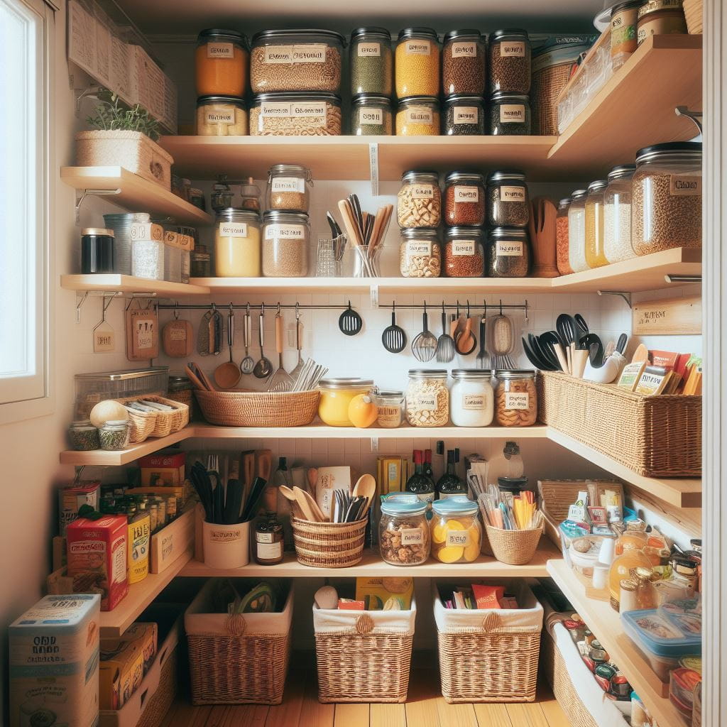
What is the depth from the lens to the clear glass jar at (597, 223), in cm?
177.2
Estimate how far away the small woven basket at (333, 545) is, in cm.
214.5
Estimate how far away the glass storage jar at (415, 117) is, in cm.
213.9
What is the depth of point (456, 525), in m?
2.15
